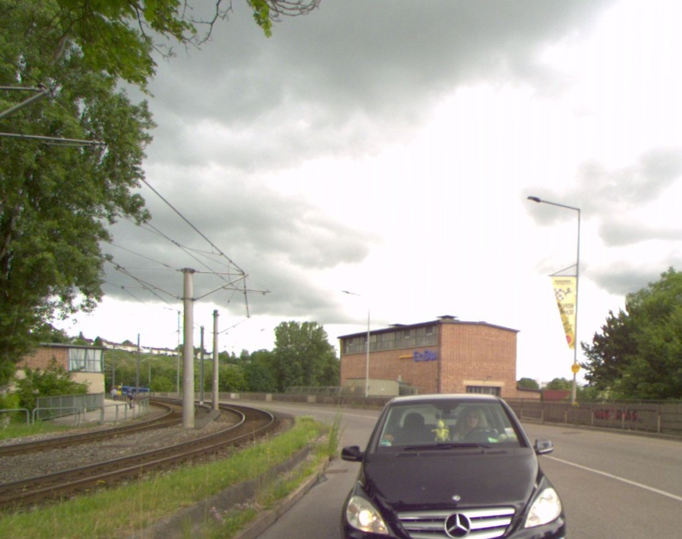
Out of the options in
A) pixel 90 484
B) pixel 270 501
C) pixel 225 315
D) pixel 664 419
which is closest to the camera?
pixel 270 501

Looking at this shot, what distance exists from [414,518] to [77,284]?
28319 mm

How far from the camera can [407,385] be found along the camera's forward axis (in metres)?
57.6

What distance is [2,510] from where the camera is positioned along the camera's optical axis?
360 inches

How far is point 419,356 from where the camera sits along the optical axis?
5722cm

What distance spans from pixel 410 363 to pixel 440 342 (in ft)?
19.2

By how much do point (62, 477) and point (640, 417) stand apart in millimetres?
16313

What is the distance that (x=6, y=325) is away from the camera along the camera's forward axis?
2471 centimetres

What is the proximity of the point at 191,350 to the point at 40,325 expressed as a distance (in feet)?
22.1

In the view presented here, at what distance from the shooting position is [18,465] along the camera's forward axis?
13.5 metres

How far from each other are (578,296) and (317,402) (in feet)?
123

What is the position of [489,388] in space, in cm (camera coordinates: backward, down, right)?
(-5590, 1238, 1629)

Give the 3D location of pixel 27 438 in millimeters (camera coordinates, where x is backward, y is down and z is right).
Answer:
(-20272, 5894, -10234)

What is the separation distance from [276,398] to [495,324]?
28.3 m

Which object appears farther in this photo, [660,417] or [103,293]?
[103,293]

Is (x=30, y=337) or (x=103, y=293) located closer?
(x=30, y=337)

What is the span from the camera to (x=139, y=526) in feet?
18.9

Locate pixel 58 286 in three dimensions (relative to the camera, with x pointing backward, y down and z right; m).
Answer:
(-24.80, 1.03, -10.55)

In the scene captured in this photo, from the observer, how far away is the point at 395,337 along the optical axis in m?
62.7

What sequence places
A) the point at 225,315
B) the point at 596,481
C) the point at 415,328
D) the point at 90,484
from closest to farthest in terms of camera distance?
the point at 596,481 < the point at 90,484 < the point at 225,315 < the point at 415,328

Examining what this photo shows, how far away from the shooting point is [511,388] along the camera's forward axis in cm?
5672

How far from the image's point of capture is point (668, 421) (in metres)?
14.6

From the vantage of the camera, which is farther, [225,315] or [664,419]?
[225,315]
